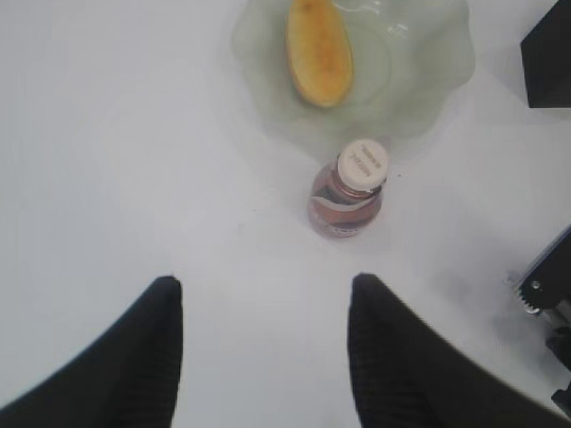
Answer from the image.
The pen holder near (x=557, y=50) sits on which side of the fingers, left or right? Should be right.
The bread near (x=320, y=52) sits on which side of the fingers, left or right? Should be right.
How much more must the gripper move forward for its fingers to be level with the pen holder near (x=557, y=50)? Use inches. That'd be 14.4 in.
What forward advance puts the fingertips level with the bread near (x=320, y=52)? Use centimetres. Something like 37.2 cm.
